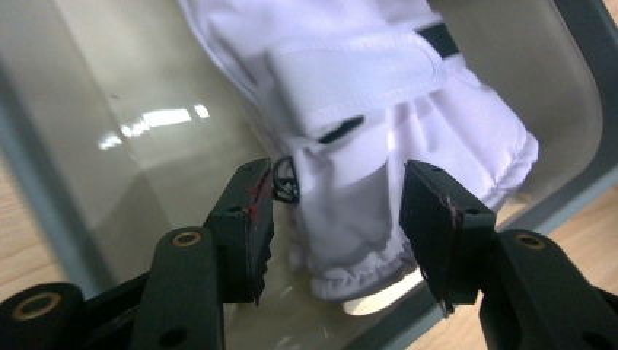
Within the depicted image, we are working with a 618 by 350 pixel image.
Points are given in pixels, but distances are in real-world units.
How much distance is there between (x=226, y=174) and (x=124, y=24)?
3.67 inches

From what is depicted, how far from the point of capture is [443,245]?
0.075 m

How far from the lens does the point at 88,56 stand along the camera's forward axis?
0.505 ft

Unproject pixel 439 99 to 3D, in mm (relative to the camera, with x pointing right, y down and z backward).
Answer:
(50, -29, -122)

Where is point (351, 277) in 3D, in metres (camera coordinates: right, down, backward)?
(0.015, 0.036, -0.111)

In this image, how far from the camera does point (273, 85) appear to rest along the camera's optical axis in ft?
0.329

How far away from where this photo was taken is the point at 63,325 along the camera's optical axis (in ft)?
0.162

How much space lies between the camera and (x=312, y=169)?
10.5 centimetres

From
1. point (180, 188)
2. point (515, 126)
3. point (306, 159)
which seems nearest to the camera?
point (306, 159)

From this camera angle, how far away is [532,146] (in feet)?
0.428

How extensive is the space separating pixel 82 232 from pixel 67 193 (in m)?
0.011

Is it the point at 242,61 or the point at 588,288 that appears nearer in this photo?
the point at 588,288

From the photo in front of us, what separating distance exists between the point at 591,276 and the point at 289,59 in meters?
0.253

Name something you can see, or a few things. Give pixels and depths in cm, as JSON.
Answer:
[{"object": "gathered cuff", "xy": [373, 276], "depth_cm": 11.0}]

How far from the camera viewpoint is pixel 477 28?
159 millimetres

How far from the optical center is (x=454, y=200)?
74mm

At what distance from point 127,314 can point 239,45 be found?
0.082m

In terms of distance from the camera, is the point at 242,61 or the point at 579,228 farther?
the point at 579,228
